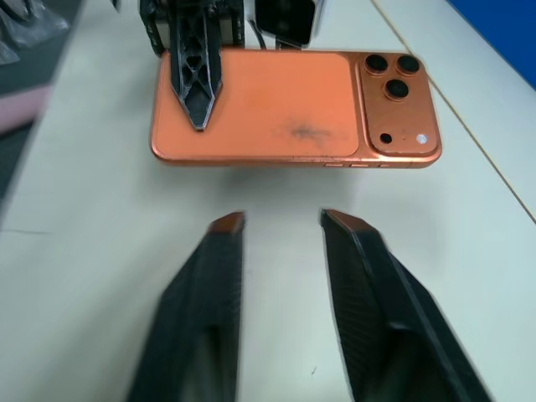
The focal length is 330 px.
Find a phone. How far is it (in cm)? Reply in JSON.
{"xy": [332, 109], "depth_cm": 16.2}
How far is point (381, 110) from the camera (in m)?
0.164
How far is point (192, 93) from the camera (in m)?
0.154
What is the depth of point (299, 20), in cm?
19.3
